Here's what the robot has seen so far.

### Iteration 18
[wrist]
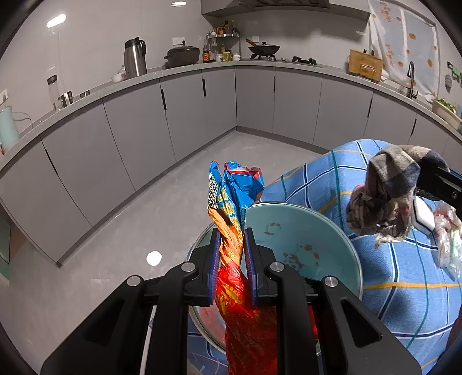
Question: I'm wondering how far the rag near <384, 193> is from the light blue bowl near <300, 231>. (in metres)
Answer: 0.197

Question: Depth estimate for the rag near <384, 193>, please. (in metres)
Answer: 0.085

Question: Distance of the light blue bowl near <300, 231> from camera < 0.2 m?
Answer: no


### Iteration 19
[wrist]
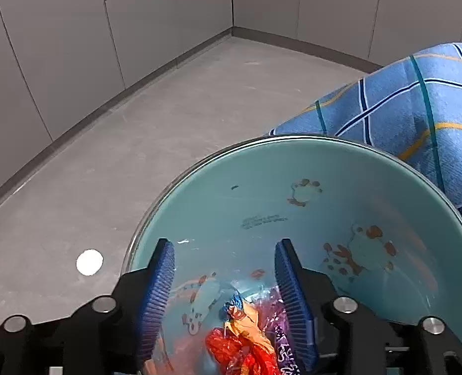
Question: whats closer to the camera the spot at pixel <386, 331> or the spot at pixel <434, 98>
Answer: spot at pixel <386, 331>


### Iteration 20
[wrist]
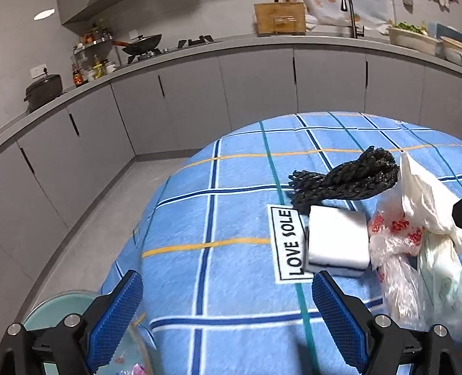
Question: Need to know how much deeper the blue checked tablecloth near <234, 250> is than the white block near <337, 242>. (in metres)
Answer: 0.034

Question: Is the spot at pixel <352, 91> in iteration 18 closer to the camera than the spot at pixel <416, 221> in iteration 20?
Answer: no

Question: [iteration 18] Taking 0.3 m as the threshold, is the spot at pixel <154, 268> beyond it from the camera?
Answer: yes

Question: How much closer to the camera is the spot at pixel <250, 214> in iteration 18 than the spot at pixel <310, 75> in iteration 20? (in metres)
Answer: 0.905

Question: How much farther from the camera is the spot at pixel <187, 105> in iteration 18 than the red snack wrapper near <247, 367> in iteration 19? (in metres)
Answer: 0.949

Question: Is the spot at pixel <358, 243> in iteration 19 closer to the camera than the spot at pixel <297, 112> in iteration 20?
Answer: yes

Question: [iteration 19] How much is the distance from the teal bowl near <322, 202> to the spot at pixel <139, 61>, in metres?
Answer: 1.215

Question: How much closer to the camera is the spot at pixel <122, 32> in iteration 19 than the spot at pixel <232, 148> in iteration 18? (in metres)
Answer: 0.557

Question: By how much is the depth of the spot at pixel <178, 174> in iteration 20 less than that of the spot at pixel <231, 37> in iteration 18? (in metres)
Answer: 1.248

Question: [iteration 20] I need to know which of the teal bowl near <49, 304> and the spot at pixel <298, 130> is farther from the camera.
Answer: spot at pixel <298, 130>

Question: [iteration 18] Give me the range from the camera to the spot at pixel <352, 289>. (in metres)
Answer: 0.156

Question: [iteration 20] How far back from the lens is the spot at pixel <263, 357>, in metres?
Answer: 0.121

